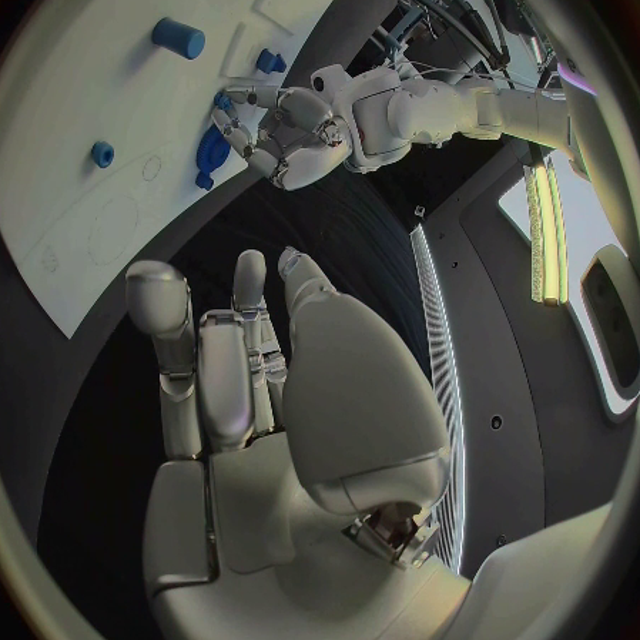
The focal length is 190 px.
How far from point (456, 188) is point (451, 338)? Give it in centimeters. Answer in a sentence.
I'd say 214 cm.

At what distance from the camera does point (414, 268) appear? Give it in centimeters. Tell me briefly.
Roughly 251 cm from the viewpoint.

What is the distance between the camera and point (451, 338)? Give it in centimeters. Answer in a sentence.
It's about 185 cm away.

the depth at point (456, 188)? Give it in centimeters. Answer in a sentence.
I'd estimate 244 cm.

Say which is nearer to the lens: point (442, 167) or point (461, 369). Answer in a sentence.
Point (461, 369) is the nearer one.

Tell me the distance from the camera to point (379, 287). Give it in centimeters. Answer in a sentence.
It's about 151 cm away.

